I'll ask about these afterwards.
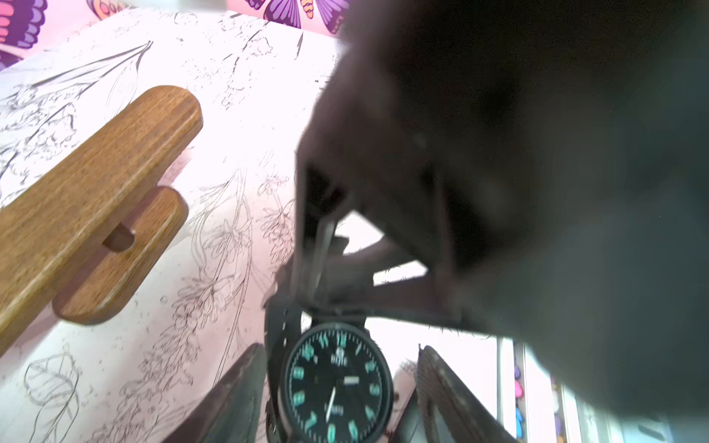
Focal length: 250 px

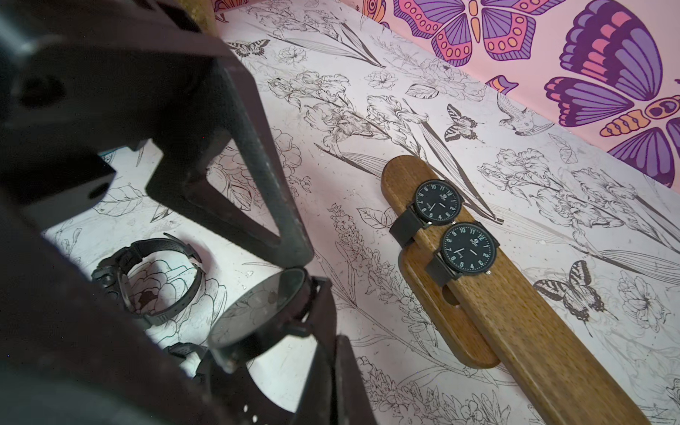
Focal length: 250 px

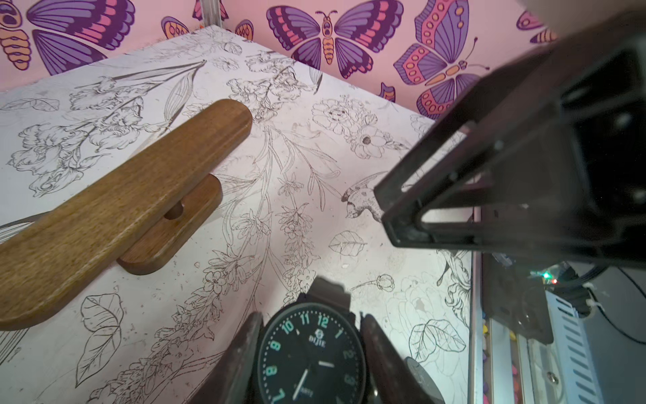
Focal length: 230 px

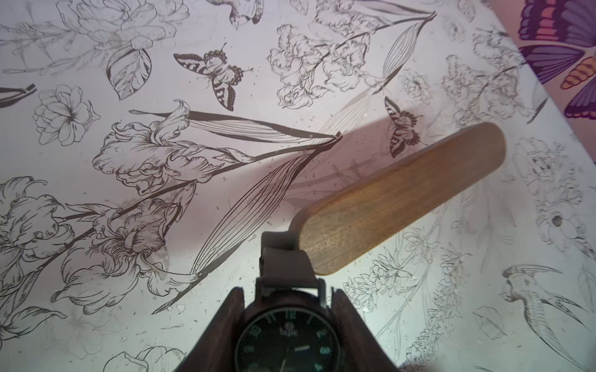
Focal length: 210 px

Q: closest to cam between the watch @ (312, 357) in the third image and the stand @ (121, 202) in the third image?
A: the watch
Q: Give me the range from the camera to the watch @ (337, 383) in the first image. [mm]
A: 88 mm
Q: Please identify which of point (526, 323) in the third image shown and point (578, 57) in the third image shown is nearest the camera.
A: point (578, 57) in the third image shown
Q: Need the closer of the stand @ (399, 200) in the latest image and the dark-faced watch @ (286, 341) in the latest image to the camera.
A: the dark-faced watch
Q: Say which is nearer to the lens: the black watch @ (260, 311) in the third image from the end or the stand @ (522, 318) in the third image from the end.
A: the black watch
